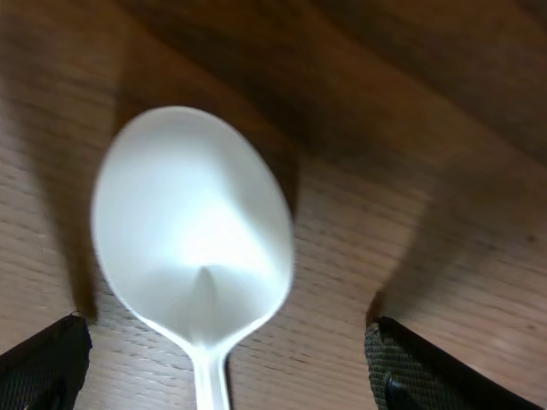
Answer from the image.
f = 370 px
Based on the wrist camera, what up or down move of the end effector aligns it with the white plastic spoon at (190, 218)?
[A] down by 3.9 cm
[B] up by 3.9 cm
[B]
How far is the white plastic spoon at (190, 218) from where the picture was taken?
[A] 4.6 cm
[B] 16.9 cm
[C] 11.0 cm
[D] 7.2 cm
[D]
